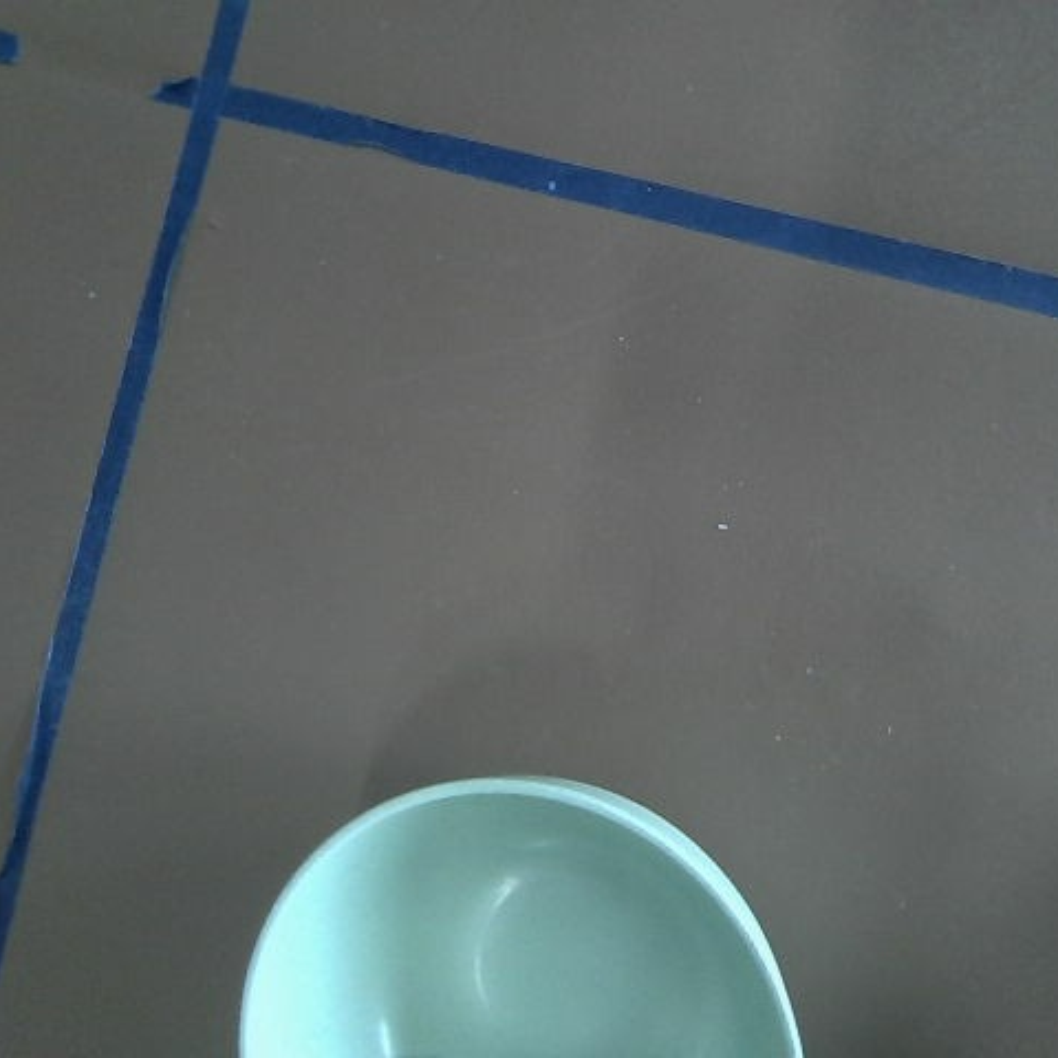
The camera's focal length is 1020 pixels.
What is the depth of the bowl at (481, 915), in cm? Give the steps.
True size ~ 12.2 cm
Edges: (270, 918), (754, 918)
Size in the image = 754 - 270 = 484 px
Depth = focal length * true size / size in the image = 1020 * 12.2 / 484 = 25.7 cm
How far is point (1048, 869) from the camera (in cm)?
26.4
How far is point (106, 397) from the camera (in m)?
0.314
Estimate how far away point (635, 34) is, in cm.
28.2
